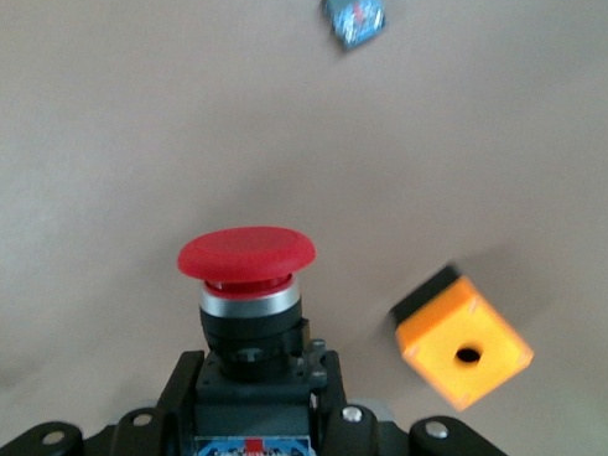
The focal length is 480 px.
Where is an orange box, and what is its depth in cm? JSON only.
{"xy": [456, 341], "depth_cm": 37.5}
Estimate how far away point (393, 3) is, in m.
0.355
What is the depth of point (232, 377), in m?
0.139
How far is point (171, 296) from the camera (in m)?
0.437
